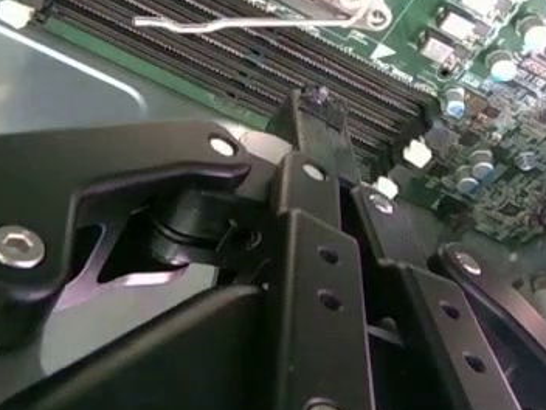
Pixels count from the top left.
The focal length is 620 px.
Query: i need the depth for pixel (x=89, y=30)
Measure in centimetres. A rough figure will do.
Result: 21
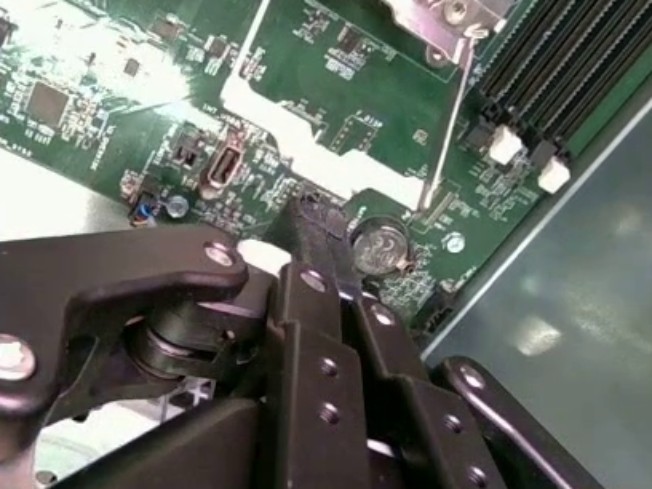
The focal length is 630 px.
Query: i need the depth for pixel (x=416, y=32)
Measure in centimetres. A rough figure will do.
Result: 18
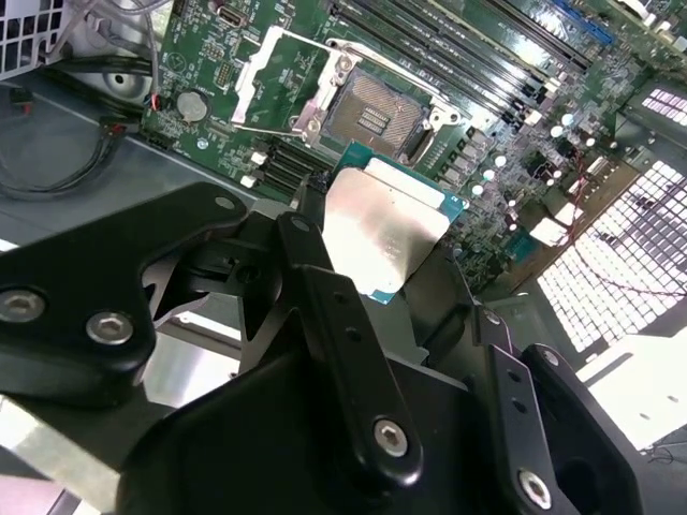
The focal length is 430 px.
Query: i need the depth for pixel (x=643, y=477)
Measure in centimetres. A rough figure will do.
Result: 8
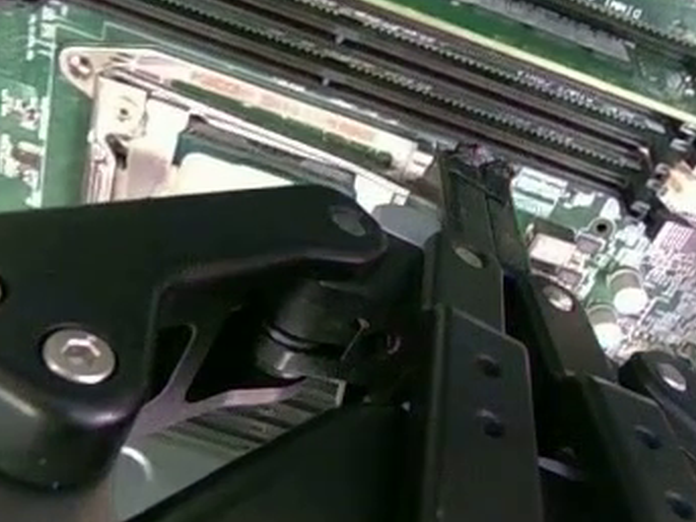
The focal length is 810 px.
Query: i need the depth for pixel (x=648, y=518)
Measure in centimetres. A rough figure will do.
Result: 8
